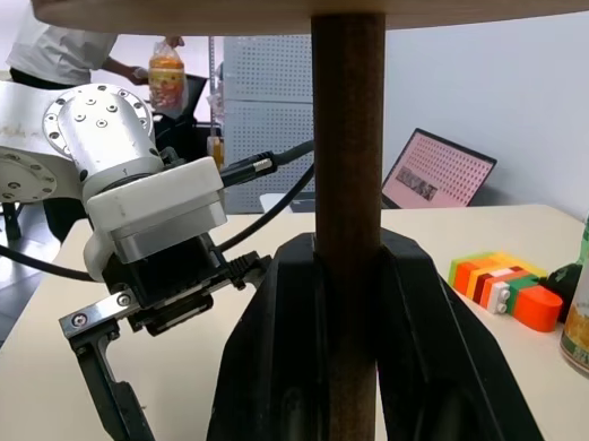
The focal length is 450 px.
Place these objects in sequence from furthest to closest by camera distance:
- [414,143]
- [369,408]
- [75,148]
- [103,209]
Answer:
[414,143]
[75,148]
[103,209]
[369,408]

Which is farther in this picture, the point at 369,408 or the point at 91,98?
the point at 91,98

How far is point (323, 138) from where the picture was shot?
77 millimetres

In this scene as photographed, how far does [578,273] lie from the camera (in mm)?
440

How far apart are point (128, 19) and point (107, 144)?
174 millimetres

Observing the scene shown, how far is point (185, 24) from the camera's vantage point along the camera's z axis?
0.255ft

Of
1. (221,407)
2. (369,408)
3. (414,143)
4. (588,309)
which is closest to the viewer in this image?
(221,407)

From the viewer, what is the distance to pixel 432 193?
1.02m

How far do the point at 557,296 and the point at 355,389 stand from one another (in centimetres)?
43.2

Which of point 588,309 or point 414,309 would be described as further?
point 588,309

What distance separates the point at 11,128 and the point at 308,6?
8.68 inches

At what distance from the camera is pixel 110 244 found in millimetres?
210

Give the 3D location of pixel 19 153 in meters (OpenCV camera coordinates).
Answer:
(-0.139, -0.034, 0.225)

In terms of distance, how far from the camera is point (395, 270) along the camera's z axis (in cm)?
7.7

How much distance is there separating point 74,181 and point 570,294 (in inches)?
17.44

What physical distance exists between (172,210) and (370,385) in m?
0.10

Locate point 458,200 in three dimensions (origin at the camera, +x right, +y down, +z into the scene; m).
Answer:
(0.342, -0.041, 0.932)

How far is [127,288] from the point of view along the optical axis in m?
0.21

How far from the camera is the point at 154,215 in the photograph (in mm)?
164

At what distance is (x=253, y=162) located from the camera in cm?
22.5

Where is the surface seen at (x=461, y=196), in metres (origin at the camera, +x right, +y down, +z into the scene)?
(0.349, -0.051, 0.930)

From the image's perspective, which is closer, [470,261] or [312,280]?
[312,280]

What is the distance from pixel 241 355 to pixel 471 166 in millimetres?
951
